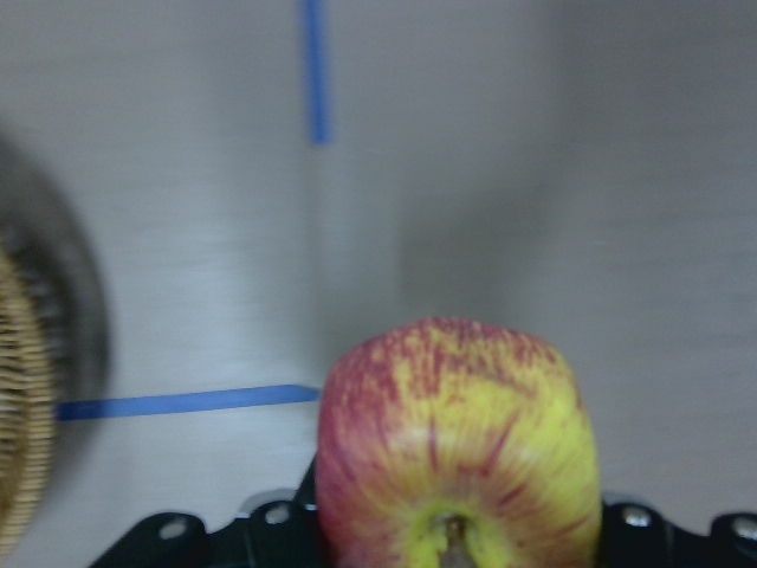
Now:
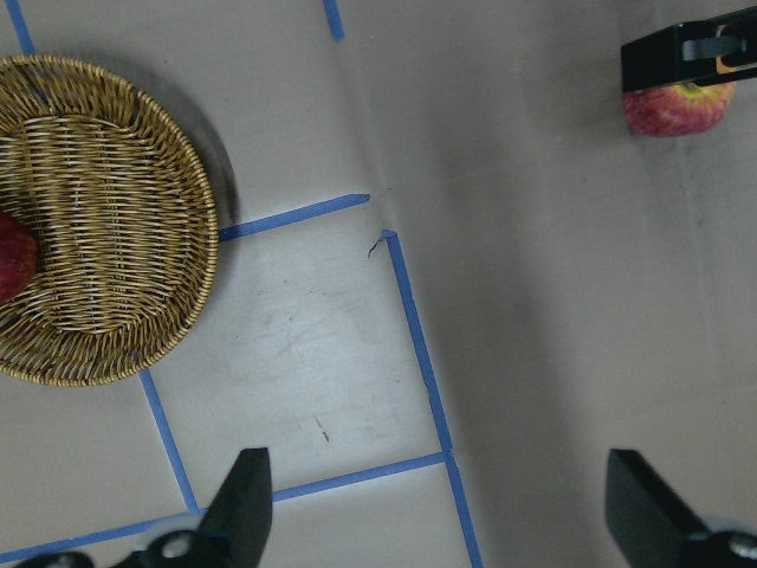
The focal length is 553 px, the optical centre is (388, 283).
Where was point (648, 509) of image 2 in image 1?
on the gripper
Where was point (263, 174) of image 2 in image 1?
[236, 332]
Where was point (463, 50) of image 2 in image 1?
[573, 204]
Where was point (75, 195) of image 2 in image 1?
out of view
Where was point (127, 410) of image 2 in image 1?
out of view
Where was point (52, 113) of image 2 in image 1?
out of view
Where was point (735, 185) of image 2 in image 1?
out of view
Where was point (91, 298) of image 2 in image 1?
out of view
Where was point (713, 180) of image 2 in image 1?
out of view
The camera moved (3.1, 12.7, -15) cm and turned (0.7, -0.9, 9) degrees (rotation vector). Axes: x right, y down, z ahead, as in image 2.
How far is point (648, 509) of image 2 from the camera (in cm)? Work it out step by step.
Same point in image 1: it moves with the camera, so can't triangulate
Estimated depth ≈ 11.5 cm
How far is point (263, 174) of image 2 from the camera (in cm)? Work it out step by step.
Same point in image 1: (236, 332)
Lens distortion: small
Corrected for the turn = (236, 332) rotated by (-0.7, 0.9, -9) degrees = (255, 361)
Shift in y = 361 - 174 = 187 px
Pixels from centre = 361 - 283 = 78 px
Depth = (focal length * move down - pixels from centre * move ahead) / shift = (553 * 12.7 - 78 * (-15)) / 187 = (7023.1 - (-1170)) / 187 = 8193.1 / 187 = 43.8 cm
